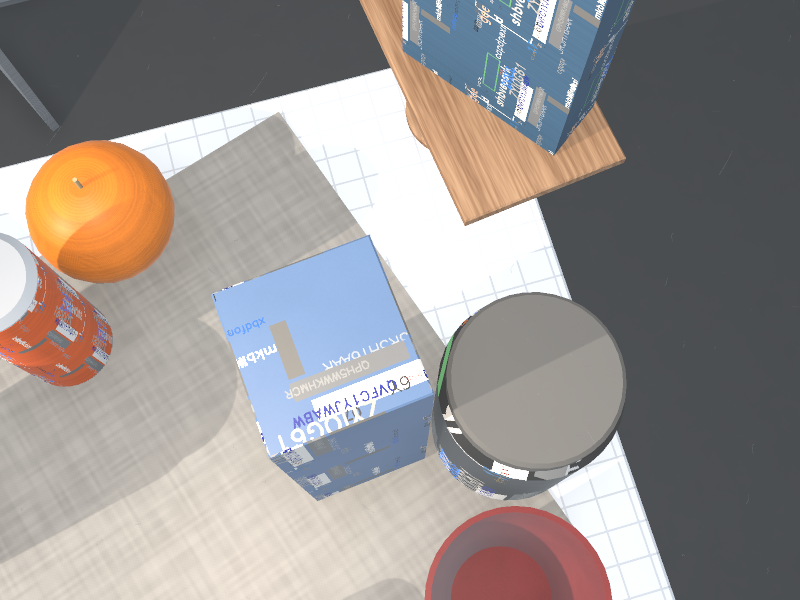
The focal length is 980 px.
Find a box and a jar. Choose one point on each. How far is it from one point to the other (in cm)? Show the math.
Box: at (329, 368), depth ≈ 37.7 cm
Jar: at (526, 395), depth ≈ 44.2 cm
Gap in the image plane ≈ 8.6 cm
Depth gap = 44.2 − 37.7 = 6.5 cm
Total distance = √(gap in the image plane² + depth gap²) = √(8.6² + 6.5²) = 10.8 cm
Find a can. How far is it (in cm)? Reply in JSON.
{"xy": [48, 321], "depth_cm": 49.3}
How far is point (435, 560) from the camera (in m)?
0.472
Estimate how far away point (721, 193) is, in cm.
160.4
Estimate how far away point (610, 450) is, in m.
0.578
